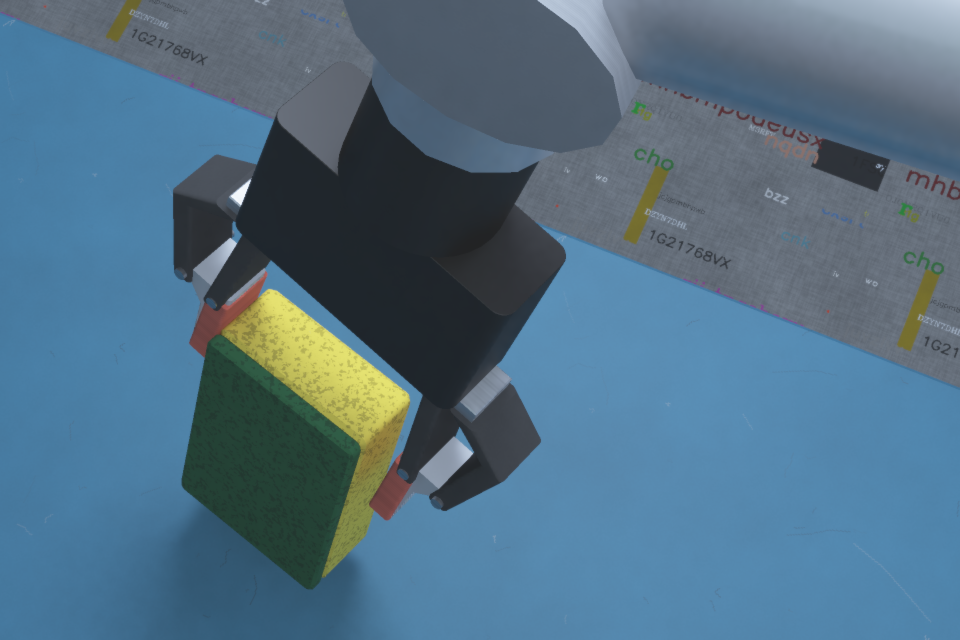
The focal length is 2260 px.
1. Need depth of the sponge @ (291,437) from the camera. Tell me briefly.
Seen from the camera, the sponge @ (291,437) lies at a depth of 31.0 in.
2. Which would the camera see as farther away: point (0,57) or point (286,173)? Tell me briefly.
Comparing how far point (0,57) and point (286,173) are from the camera, the farther is point (0,57).
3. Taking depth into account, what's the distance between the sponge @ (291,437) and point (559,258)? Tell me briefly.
The actual distance between the sponge @ (291,437) and point (559,258) is close to 5.9 in.
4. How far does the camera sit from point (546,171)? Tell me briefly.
In camera coordinates, point (546,171) has a depth of 76.2 in.
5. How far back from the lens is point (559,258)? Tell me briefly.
Looking through the camera, point (559,258) is about 26.9 in away.
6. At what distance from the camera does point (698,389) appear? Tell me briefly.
From where the picture was taken, point (698,389) is about 35.9 in away.
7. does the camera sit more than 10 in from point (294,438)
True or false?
true
